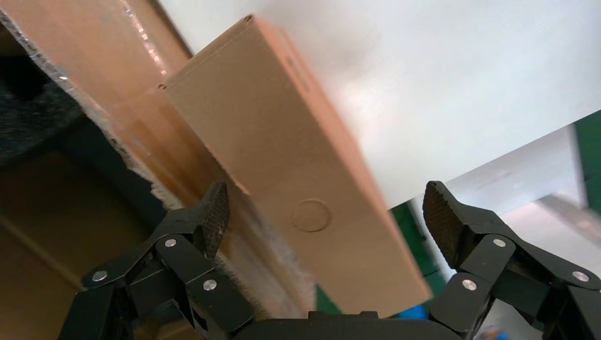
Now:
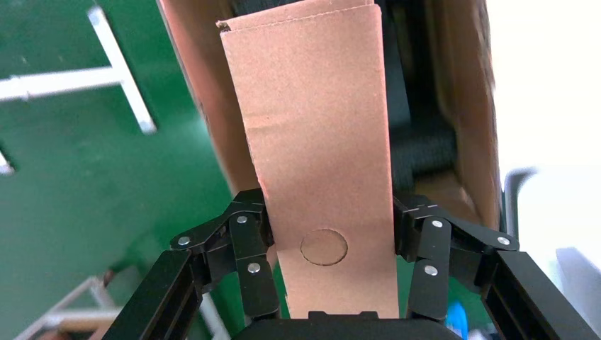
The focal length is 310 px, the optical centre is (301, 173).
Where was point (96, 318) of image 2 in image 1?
out of view
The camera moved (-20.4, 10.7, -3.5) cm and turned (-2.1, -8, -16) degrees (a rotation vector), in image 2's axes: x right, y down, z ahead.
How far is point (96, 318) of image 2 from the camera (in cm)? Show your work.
In image 1: out of view, so can't triangulate
Depth by eye ≈ 134.3 cm
